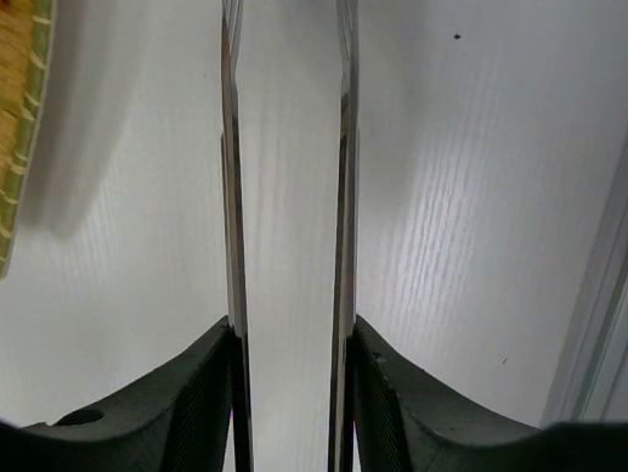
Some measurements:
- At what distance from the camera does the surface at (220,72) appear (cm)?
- about 21.6 centimeters
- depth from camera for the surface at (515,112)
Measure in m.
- about 0.204 meters
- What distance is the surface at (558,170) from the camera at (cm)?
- about 20.9 centimeters
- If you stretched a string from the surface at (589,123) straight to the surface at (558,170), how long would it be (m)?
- about 0.022 meters
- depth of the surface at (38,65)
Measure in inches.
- about 7.5 inches
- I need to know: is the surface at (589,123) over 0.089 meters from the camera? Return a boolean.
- true
